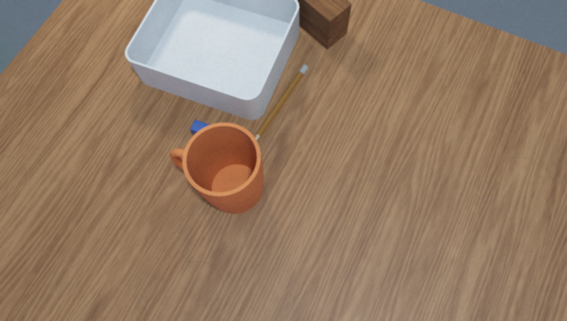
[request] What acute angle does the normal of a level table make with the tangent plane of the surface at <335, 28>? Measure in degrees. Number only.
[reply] 0
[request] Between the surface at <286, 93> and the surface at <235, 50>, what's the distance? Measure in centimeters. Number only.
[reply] 11.0
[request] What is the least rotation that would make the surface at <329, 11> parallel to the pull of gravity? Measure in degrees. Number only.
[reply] 90
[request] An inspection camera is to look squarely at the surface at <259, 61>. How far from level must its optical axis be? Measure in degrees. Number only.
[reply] 90
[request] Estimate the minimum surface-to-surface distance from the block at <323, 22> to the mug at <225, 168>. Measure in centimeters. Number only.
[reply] 20.7
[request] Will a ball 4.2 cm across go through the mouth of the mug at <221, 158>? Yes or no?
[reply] Yes.
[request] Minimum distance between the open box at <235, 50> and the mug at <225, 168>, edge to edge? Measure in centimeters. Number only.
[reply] 5.9
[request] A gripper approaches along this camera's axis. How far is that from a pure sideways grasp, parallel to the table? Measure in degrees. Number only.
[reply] 70
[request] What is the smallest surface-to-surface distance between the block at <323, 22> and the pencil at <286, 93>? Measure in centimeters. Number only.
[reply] 4.4
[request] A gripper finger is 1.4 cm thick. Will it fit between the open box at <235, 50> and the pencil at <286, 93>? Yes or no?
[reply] No.
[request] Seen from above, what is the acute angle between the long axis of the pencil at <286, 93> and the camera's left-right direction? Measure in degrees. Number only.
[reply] 58
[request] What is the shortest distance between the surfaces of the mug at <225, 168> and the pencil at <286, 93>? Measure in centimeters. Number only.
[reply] 2.7
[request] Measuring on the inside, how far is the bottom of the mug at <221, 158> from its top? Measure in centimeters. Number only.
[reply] 10.9
